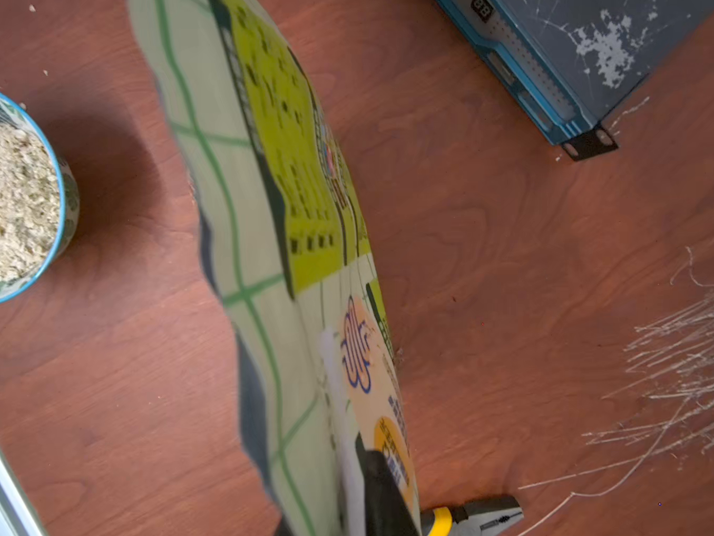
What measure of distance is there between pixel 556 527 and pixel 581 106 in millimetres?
296

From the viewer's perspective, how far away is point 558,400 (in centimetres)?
28.1

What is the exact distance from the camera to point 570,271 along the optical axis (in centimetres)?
27.5

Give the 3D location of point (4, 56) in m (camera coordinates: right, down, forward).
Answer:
(-0.250, -0.140, 0.246)

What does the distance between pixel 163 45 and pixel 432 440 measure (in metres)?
0.290

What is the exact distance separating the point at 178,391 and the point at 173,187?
144mm

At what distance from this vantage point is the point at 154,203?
0.257 m

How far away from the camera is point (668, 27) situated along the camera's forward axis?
0.221m

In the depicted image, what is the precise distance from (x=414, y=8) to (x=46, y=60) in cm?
26.5

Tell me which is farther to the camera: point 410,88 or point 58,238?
point 410,88

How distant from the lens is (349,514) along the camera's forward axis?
6.8 cm

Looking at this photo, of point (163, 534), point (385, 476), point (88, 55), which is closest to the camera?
point (385, 476)

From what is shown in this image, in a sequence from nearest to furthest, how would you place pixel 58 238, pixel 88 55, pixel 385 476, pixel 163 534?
pixel 385 476 → pixel 58 238 → pixel 88 55 → pixel 163 534

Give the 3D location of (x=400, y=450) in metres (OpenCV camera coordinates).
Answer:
(0.015, 0.060, 0.126)

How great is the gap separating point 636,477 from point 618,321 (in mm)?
120

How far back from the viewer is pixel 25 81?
248 mm

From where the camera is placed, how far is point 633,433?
28.6 cm

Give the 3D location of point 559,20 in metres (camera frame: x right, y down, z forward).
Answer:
(0.122, -0.139, 0.219)

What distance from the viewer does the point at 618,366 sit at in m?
0.282

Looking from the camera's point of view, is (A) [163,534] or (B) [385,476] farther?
(A) [163,534]

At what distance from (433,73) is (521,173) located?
95mm

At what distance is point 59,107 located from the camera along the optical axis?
0.820 feet
